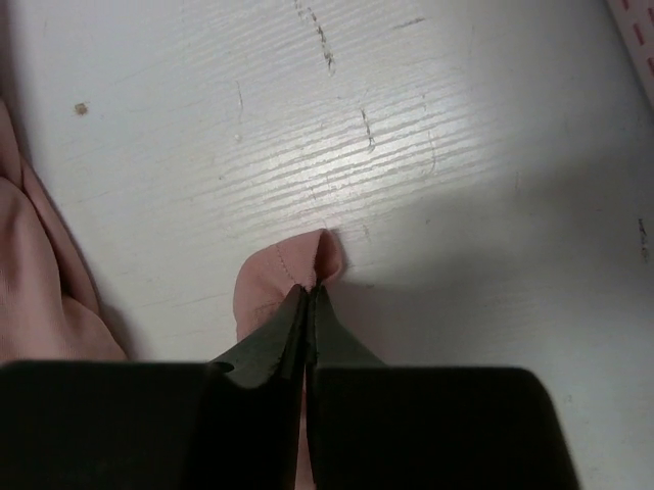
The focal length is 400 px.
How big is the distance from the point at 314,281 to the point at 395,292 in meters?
0.034

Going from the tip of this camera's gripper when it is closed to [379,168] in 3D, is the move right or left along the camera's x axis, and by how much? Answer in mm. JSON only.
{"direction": "right", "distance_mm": 26}

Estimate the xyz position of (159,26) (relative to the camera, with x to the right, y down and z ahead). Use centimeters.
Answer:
(-6.9, -9.2, 16.2)

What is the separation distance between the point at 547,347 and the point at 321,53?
13.8 centimetres

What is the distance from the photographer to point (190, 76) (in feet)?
0.531

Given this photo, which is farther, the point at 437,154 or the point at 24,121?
the point at 24,121

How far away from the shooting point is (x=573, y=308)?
14.3 cm

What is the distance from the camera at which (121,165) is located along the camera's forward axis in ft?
0.571

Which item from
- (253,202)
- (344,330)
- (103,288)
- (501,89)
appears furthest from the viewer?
(103,288)

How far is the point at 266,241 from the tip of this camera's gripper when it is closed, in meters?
0.031

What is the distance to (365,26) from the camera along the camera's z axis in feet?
0.476

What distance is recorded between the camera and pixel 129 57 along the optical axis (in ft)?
0.547

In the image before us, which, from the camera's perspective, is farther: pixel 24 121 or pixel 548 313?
pixel 24 121

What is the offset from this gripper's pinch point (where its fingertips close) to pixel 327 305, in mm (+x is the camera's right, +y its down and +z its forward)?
(6, 0, -29)

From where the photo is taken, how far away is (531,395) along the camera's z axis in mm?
33

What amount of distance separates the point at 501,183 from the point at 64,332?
0.593 feet

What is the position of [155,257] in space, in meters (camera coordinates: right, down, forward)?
(-0.076, 0.003, 0.176)

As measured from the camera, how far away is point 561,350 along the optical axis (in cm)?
14.5

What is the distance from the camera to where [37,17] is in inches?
6.82

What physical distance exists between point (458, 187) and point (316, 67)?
7.0 centimetres

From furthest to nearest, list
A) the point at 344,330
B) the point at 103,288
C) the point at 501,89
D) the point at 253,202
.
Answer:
the point at 103,288 → the point at 253,202 → the point at 501,89 → the point at 344,330

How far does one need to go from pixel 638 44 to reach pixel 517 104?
0.114 ft

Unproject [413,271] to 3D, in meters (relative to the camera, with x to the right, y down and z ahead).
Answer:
(0.033, 0.008, 0.153)

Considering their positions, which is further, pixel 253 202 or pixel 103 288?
pixel 103 288

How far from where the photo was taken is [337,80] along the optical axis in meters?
0.150

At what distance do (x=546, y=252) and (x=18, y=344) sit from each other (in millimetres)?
222

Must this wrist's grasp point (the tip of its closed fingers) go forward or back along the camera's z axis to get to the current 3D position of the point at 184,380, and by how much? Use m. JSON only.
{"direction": "back", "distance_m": 0.117}
